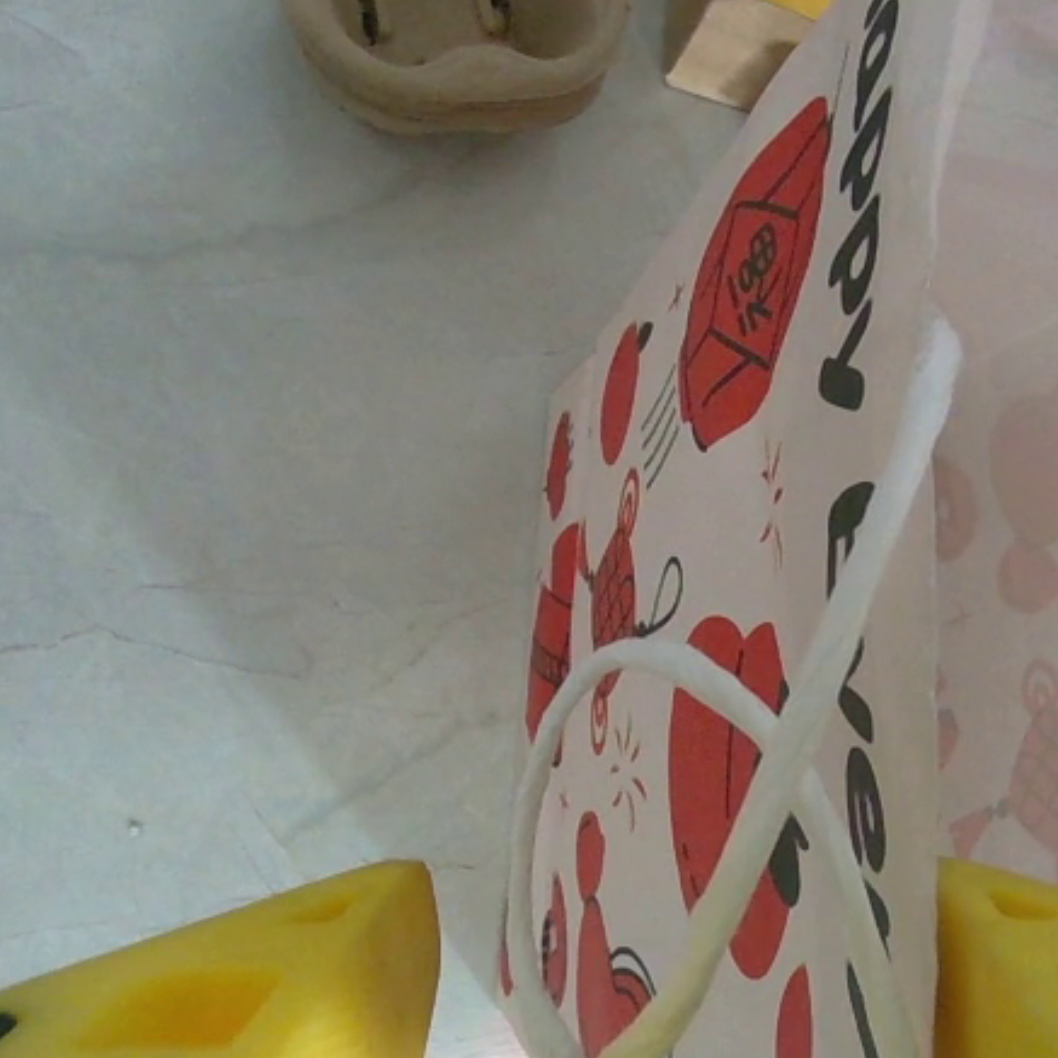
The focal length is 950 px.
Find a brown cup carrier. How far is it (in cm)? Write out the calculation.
Pixel: (492, 71)
Opposite edges: (303, 52), (613, 52)
Span in pixels = 613 - 303 = 310 px
Physical span ~ 9.3 cm
Distance = focal length * physical span / span in pixels = 950 * 9.3 / 310 = 28.5 cm
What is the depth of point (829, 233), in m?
0.121
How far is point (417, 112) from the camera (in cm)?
28.4
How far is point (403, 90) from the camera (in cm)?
27.7
